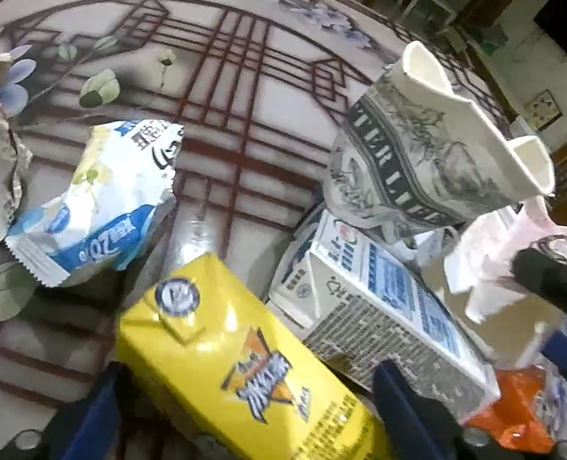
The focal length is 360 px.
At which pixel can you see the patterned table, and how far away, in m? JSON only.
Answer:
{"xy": [232, 80], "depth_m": 0.243}

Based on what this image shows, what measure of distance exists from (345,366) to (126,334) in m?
0.091

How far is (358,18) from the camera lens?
1.464ft

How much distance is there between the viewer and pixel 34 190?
143mm

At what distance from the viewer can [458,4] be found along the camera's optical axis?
11.167 ft

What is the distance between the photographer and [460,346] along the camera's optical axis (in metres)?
0.139

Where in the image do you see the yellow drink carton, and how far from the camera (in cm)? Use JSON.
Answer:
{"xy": [255, 406], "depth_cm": 8.4}

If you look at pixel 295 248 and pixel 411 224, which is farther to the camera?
pixel 295 248

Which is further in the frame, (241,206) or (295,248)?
(241,206)

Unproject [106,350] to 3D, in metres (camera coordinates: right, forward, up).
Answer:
(-0.070, 0.125, -0.047)

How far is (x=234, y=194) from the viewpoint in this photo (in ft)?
0.624

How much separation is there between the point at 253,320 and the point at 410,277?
0.091m

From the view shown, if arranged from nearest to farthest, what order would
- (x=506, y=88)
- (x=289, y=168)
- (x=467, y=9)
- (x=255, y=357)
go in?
(x=255, y=357) → (x=289, y=168) → (x=506, y=88) → (x=467, y=9)

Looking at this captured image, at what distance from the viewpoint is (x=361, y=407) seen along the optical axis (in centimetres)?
9.5

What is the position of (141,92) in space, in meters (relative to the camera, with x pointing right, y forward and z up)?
(-0.088, 0.203, 0.090)

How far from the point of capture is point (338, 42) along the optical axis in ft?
1.175

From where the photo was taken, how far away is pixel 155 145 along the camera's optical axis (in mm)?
142

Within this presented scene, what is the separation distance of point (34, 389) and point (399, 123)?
0.170m

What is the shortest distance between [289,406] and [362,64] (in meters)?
0.357
